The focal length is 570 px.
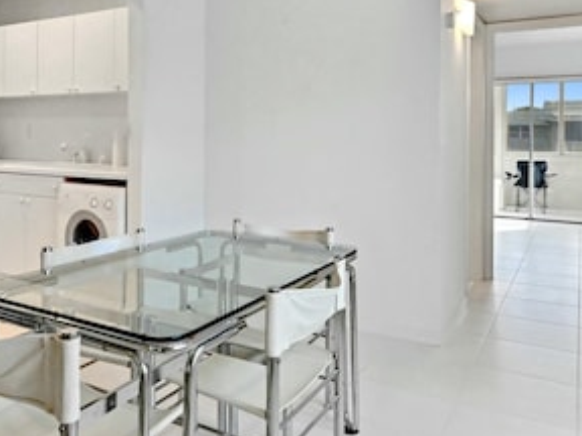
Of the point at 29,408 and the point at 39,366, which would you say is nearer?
the point at 39,366

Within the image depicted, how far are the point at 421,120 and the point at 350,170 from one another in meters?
0.55

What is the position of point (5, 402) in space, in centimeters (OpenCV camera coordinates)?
(-84, 53, 167)

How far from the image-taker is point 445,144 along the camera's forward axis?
11.4 ft

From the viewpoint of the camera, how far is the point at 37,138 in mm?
5078

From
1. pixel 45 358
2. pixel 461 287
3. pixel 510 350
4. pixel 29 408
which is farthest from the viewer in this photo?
pixel 461 287

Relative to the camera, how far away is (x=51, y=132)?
197 inches

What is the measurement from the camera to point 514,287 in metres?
4.79

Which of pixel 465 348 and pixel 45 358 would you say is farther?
pixel 465 348

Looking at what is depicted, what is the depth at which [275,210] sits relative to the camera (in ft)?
12.9

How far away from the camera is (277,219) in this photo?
3.92m

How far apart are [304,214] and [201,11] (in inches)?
64.7

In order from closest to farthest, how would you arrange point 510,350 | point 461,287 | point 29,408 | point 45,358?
point 45,358
point 29,408
point 510,350
point 461,287

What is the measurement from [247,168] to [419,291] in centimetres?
139

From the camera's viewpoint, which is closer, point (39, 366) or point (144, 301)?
point (39, 366)

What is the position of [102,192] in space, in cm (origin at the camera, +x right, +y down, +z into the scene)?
(-132, -19, 385)

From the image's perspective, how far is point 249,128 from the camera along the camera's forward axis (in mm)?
3933

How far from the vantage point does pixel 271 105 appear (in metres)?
3.84

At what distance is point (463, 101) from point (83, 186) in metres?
2.75

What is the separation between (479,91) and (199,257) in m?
3.25

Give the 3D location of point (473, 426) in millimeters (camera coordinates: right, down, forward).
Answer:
(747, 849, 2570)

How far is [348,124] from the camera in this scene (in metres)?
3.62

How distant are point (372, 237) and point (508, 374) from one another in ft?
3.43
